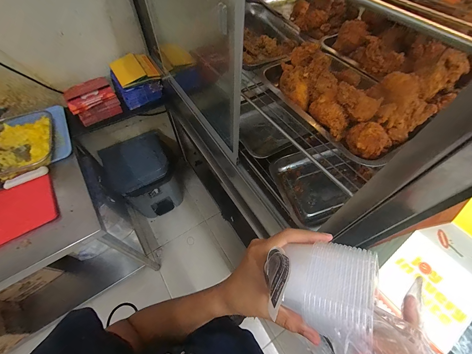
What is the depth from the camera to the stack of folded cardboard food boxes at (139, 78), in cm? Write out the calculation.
Edge pixels: (126, 53), (147, 104)
True size parallel to the image plane: about 24.4 cm
Size in the image = sqrt((147 - 126)^2 + (104 - 53)^2) = 55 px
Focal length: about 220 px
Distance from the camera = focal length * true size / size in the image = 220 * 24.4 / 55 = 97.6 cm
